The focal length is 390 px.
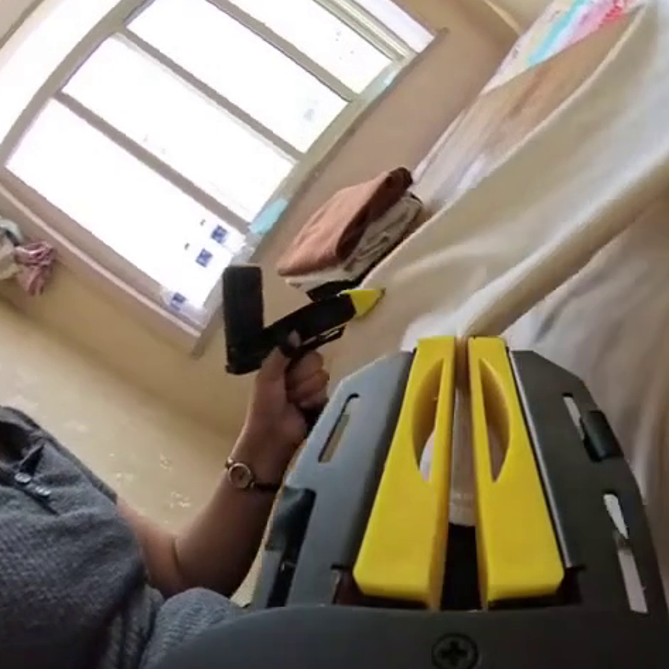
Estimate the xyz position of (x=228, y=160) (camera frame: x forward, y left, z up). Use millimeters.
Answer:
(1695, 504, 757)

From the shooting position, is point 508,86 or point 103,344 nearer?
point 508,86

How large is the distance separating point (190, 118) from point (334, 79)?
0.683 meters

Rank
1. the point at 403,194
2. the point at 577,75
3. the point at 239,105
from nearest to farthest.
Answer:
1. the point at 577,75
2. the point at 403,194
3. the point at 239,105

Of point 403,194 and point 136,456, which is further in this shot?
point 136,456

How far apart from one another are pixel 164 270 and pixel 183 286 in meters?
0.110

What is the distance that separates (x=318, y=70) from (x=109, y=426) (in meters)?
1.714

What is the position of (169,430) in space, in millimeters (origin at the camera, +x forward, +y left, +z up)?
(1504, 661, -359)

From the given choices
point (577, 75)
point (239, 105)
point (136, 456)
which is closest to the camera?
point (577, 75)

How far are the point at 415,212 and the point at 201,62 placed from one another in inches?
59.35

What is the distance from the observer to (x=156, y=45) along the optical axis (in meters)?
1.584

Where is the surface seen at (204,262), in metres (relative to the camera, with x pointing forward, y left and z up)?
(1.694, 0.568, 0.303)

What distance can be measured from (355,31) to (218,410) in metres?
1.911

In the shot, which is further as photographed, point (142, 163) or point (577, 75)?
point (142, 163)

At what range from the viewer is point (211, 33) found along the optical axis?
161.1cm

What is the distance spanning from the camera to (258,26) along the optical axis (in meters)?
1.626

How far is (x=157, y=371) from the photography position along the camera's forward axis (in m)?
1.657

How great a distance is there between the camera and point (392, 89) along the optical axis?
5.117 ft

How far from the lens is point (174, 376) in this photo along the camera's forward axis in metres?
1.671

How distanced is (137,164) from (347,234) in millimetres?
1395

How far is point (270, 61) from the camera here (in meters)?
1.666

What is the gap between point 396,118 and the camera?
5.164 feet

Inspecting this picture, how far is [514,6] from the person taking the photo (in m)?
1.326
